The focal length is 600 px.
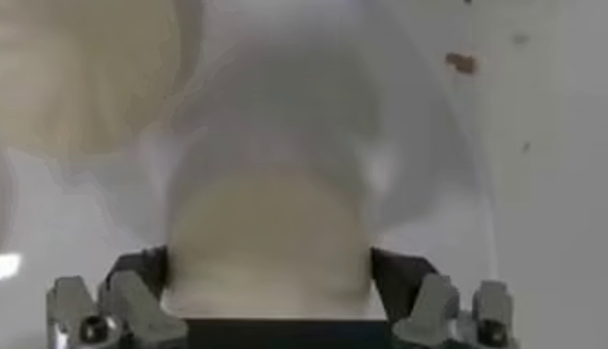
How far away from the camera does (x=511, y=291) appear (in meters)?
0.281

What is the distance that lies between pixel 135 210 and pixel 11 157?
0.051 metres

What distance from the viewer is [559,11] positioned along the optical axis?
28.2 cm

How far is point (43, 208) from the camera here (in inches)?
8.78

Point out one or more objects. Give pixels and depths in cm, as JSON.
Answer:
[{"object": "back baozi", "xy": [265, 230], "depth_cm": 22.8}]

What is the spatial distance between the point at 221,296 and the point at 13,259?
0.080 metres

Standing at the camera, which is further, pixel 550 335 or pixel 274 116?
pixel 550 335

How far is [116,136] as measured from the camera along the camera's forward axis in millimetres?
205

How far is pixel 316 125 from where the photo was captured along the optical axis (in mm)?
248

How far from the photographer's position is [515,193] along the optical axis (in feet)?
0.918

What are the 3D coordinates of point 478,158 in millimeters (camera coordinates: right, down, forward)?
(69, -7, 250)

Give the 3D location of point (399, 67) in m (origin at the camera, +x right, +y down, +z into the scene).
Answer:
(0.037, -0.043, 0.242)

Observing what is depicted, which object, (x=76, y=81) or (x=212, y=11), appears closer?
(x=76, y=81)

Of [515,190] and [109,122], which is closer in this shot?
[109,122]

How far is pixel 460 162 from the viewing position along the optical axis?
25.1 centimetres

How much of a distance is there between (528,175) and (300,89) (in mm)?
113

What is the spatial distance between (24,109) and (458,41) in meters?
0.183

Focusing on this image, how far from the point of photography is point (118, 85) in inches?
7.77
